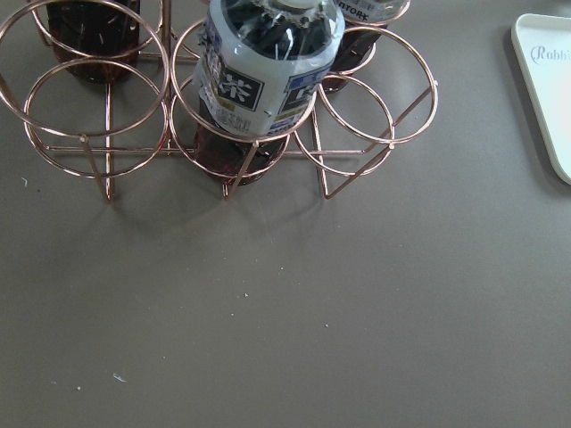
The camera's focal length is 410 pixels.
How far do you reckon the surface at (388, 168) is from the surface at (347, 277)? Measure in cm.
About 11.6 cm.
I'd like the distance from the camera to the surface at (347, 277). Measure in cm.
About 35.4 cm.
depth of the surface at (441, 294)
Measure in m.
About 0.375 m.
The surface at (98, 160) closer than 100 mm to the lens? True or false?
False.
